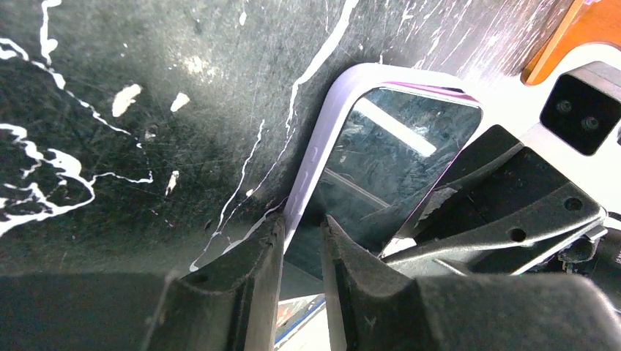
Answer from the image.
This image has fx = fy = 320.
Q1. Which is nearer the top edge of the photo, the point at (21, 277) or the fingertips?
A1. the fingertips

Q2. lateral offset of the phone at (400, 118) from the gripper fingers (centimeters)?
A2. right by 3.9 cm

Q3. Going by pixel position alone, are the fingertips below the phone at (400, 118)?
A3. yes

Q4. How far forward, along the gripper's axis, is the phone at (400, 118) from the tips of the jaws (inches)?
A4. 0.6 in

